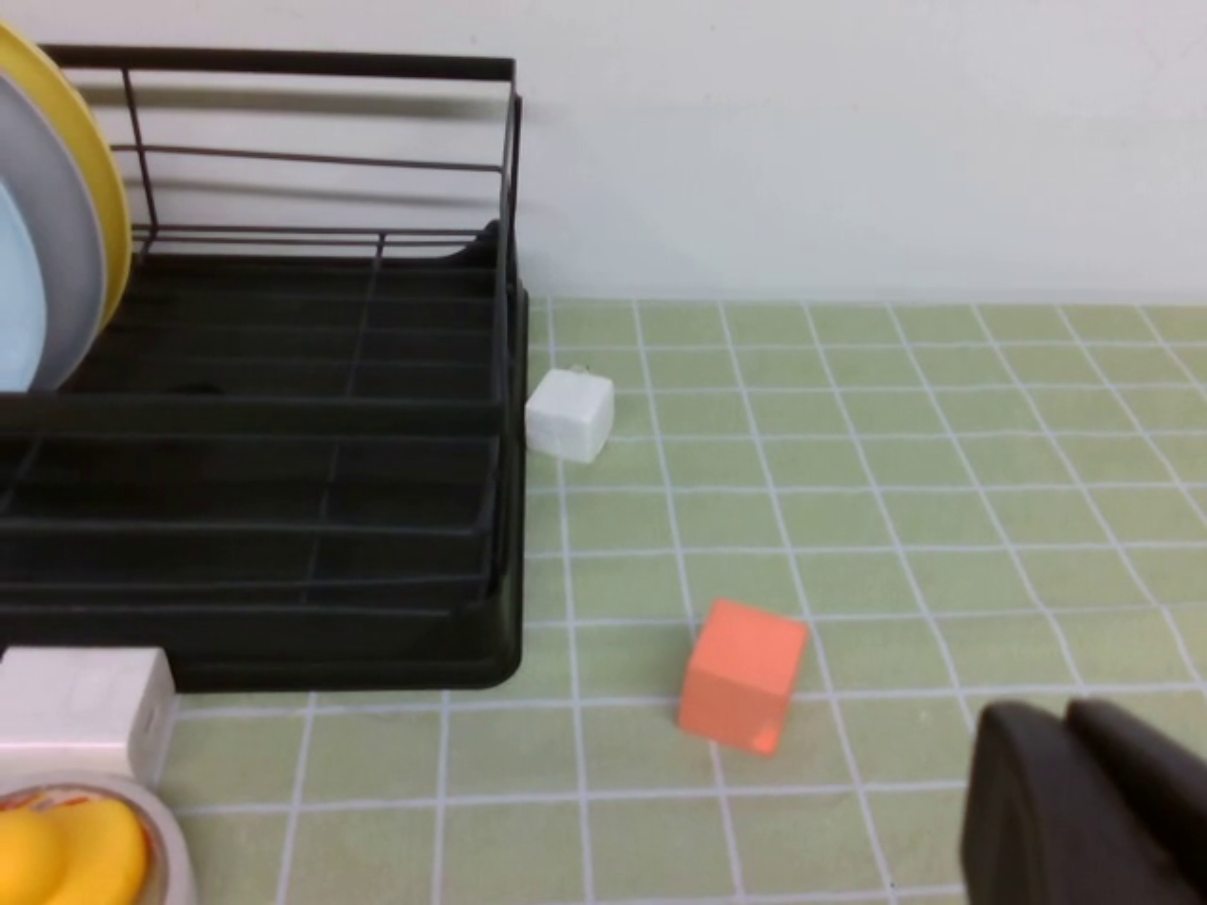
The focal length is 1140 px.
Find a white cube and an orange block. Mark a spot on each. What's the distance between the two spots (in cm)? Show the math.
White cube: pixel (572, 406), depth ~ 55.2 cm
Orange block: pixel (744, 664), depth ~ 41.4 cm
Offset in the image plane ~ 12.1 cm
Depth offset = 55.2 - 41.4 = 13.8 cm
Straight-line distance = sqrt(offset in the image plane**2 + depth offset**2) = sqrt(12.1**2 + 13.8**2) = 18.4 cm
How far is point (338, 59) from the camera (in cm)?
60.2
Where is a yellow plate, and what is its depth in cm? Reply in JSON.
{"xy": [34, 74], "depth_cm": 46.6}
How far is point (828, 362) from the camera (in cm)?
63.3
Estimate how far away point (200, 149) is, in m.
0.640
